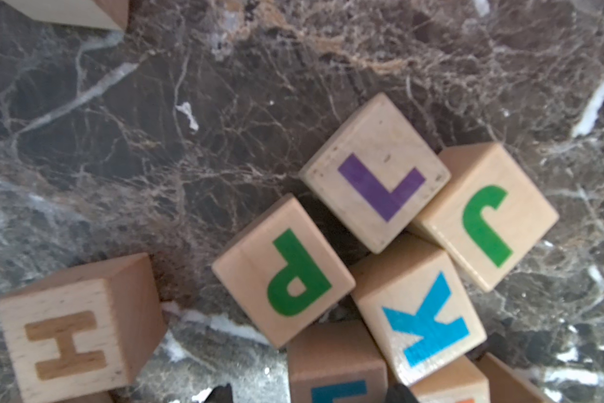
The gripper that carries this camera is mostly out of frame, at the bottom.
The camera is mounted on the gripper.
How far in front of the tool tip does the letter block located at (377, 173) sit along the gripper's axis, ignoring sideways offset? approximately 2.0 cm
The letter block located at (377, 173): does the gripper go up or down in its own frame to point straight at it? up
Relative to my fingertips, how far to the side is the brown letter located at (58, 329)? left: 6.5 cm
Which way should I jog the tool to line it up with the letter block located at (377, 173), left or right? right
